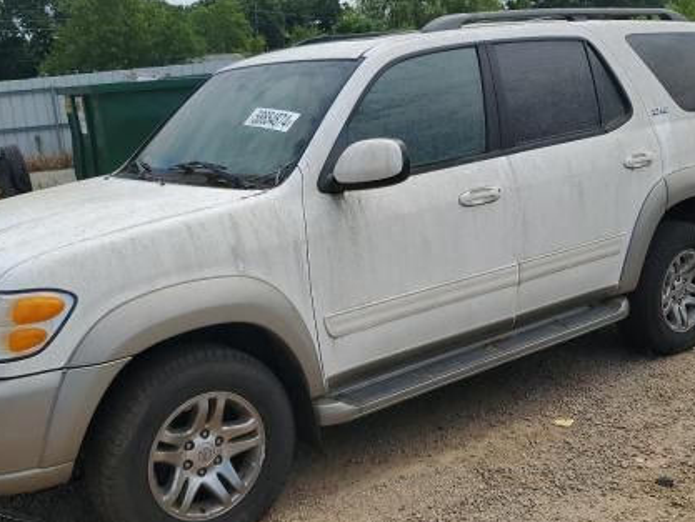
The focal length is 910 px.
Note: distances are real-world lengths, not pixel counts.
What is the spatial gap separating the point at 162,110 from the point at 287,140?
22.8 ft

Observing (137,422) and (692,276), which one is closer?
(137,422)

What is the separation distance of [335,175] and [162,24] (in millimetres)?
44790

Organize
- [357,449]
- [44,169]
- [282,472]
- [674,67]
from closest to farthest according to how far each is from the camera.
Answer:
[282,472] → [357,449] → [674,67] → [44,169]

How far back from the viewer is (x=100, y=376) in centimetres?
304

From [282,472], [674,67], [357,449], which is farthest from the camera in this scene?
[674,67]

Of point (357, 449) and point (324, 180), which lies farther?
point (357, 449)

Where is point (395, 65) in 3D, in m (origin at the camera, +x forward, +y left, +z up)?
(4.03, -0.21, 0.85)

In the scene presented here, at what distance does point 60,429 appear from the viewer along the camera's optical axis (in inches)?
118

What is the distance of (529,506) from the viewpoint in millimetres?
3611

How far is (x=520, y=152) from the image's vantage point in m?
4.33

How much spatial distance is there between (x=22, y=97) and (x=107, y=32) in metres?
22.7

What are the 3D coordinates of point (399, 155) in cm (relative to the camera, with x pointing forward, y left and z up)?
(357, -20, 41)

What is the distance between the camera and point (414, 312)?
12.8 ft

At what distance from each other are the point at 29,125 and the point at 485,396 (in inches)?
798

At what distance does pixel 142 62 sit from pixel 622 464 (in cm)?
4288

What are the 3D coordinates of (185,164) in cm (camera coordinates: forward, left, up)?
(408, 72, 43)

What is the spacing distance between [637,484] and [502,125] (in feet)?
5.65

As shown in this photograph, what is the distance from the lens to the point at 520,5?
68.9 m

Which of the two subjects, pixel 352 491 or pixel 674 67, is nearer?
pixel 352 491

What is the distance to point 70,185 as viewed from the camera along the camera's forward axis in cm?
434

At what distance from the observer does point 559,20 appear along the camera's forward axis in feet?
16.2

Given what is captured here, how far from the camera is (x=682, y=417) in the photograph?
440 cm
